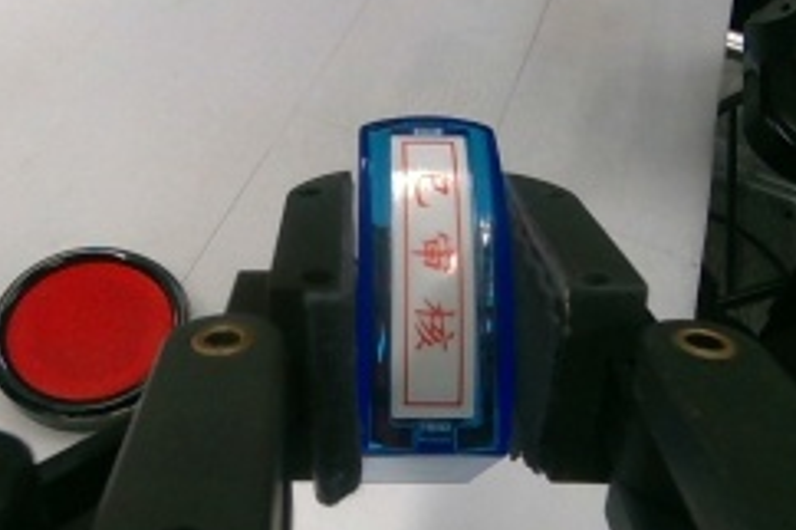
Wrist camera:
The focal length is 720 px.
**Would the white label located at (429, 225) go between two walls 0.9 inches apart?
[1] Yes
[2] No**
1

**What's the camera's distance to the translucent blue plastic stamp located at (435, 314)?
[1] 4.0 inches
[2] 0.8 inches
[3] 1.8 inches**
1

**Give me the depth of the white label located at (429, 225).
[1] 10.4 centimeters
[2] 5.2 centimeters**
1

